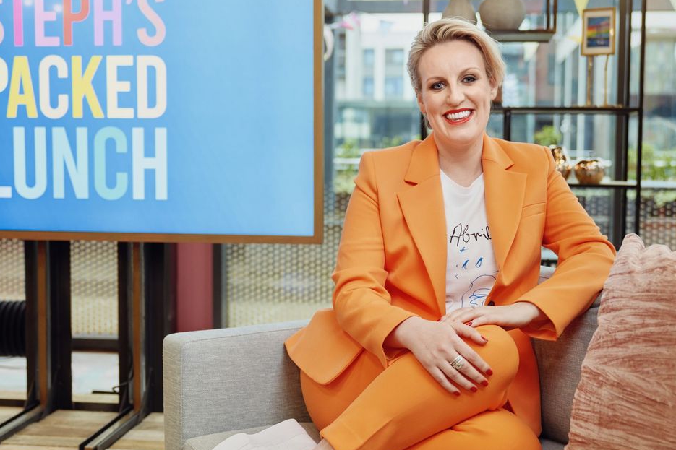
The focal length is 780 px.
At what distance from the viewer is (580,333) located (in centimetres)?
151

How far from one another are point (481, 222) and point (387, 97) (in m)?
1.86

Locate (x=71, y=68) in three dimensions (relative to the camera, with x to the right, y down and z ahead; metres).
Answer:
(-0.75, -0.44, 2.19)

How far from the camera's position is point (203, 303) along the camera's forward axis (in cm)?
314

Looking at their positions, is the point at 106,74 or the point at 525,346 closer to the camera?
the point at 525,346

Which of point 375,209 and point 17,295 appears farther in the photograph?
point 17,295

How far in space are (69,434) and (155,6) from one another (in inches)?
49.1

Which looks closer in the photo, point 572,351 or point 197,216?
point 572,351

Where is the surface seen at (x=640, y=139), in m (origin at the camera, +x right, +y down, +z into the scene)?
(1.05, -0.30, 2.72)

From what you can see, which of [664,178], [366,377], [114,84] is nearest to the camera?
[366,377]

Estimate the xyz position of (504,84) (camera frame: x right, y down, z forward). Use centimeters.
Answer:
(70, -59, 331)

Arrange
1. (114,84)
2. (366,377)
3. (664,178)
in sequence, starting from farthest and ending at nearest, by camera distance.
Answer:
(664,178) > (114,84) > (366,377)

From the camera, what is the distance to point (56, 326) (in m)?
2.42

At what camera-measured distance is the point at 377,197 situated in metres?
1.65

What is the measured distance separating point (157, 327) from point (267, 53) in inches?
37.1

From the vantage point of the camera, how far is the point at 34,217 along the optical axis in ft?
7.36

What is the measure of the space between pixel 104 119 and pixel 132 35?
250mm

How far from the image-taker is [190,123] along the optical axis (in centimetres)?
220

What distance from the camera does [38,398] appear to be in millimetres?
2414

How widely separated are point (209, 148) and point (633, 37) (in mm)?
1985

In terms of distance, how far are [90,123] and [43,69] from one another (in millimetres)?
202

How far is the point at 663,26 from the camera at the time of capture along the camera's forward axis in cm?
328

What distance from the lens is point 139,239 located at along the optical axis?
2.22 meters
